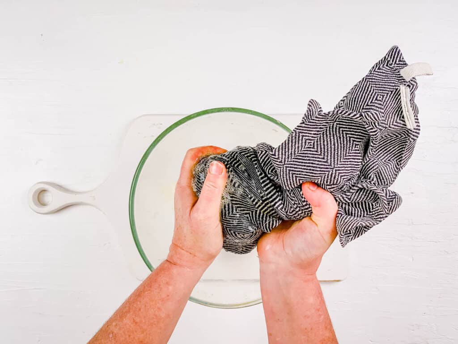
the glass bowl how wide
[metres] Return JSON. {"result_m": 0.256}
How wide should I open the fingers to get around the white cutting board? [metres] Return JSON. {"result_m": 0.239}
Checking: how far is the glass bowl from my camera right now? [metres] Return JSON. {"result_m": 0.640}
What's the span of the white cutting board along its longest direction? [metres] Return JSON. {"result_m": 0.467}
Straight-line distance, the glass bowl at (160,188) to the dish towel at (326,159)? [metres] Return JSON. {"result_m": 0.262}
